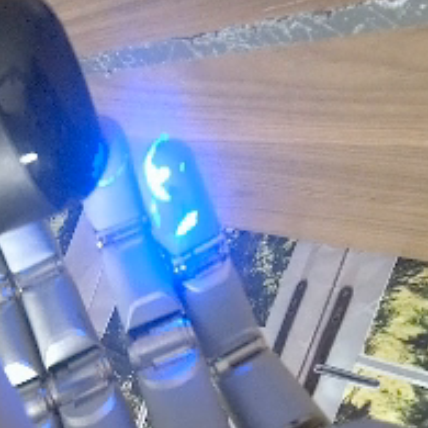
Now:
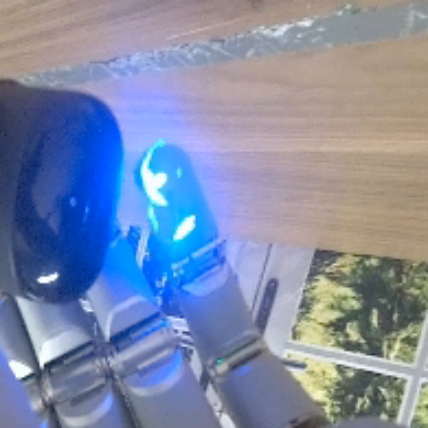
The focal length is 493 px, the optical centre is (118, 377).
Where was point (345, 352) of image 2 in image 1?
[425, 372]
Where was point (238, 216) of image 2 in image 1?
[314, 216]
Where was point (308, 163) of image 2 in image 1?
[406, 159]
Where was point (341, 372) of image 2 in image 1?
[419, 393]
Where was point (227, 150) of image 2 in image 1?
[312, 142]
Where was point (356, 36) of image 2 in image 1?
out of view
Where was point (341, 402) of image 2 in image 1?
[417, 427]
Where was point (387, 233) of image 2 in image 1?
out of view
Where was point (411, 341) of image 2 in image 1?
out of view
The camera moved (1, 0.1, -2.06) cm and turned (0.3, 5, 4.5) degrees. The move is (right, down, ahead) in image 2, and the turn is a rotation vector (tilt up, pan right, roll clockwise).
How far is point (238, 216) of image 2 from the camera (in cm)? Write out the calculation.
Same point in image 1: (314, 216)
Lens distortion: small, but non-square pixels can throw off triangulation
Depth by eye ≈ 47.4 cm
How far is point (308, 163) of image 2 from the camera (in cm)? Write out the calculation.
Same point in image 1: (406, 159)
Lens distortion: small, but non-square pixels can throw off triangulation
Depth by eye ≈ 34.1 cm
